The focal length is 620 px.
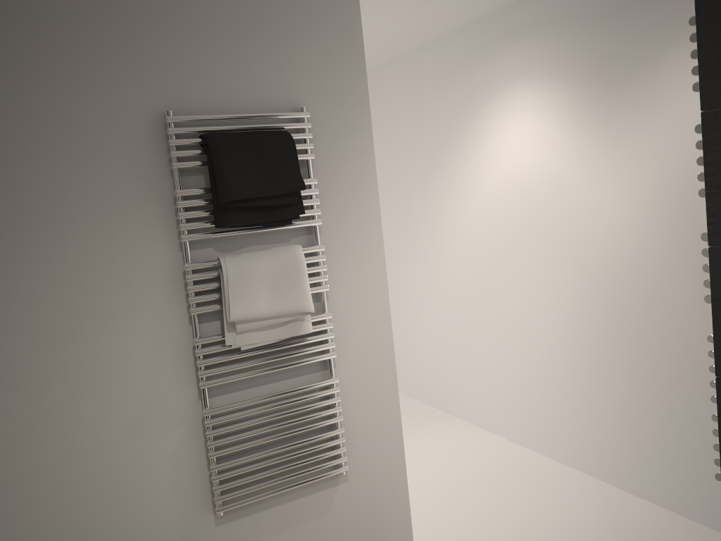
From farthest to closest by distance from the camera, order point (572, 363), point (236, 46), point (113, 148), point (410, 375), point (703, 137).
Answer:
1. point (410, 375)
2. point (572, 363)
3. point (236, 46)
4. point (113, 148)
5. point (703, 137)

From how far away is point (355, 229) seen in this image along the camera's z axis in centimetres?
223

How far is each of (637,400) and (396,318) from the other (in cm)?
219

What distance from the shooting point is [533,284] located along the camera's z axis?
3.49 metres

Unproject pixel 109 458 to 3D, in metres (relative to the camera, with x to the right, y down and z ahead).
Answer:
(-0.75, 0.62, 1.87)

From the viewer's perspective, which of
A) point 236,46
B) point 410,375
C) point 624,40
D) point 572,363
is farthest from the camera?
point 410,375

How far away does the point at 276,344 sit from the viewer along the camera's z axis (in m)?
2.06

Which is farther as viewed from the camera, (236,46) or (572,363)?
(572,363)

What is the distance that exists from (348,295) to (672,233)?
58.4 inches

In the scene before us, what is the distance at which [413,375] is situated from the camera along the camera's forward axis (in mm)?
4775

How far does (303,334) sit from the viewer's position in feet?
6.76

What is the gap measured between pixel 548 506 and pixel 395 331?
2.09 meters

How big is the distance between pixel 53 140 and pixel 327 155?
86 centimetres

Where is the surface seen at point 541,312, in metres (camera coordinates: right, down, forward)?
(1.01, 0.35, 3.46)

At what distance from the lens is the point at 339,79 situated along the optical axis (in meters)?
2.18

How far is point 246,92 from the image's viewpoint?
203 centimetres

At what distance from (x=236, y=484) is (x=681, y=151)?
218cm

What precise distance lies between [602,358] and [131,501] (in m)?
2.28

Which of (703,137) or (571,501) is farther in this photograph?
(571,501)

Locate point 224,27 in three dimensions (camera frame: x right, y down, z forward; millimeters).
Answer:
(-435, -709, 1991)

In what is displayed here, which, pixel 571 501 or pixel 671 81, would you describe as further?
pixel 571 501

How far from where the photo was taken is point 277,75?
6.82 feet

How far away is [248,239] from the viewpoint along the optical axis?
205 centimetres
